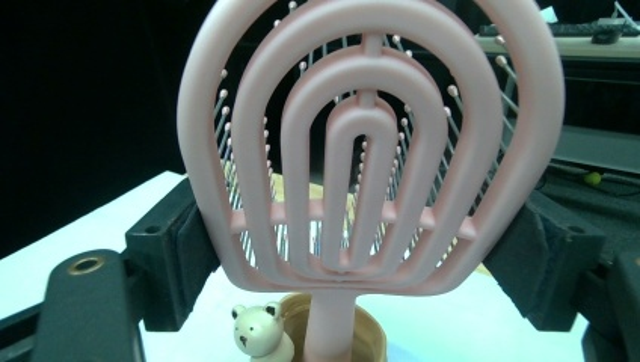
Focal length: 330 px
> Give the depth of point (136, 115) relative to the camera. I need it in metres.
1.187
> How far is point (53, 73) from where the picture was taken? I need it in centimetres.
96.2
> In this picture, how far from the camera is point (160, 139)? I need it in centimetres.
129.6
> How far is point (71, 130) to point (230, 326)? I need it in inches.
42.3
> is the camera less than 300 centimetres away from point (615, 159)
yes
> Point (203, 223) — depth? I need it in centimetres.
8.2
